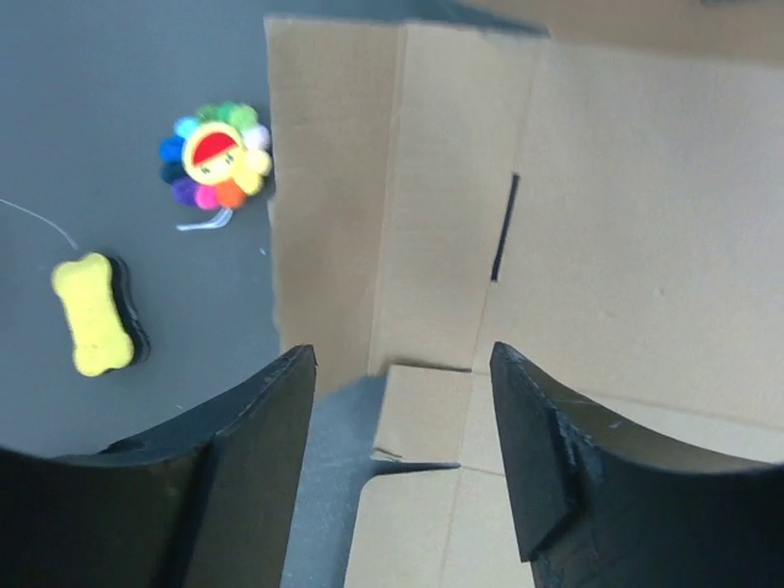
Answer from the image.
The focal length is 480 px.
From the middle of the image, which direction, right or left, should a sideways sweep go so that it meets the flower toy located at (x=216, y=158) on its way to the border?
1: left
2: right

1

Ignoring the half of the frame that the part of the cardboard located at (x=635, y=266) is in, which half remains to look at, right or left?
1: right
2: left

2

From the camera's view, which way, left or right, would the flower toy located at (x=216, y=158) need to slide to meet the gripper?
1: right
2: left

1

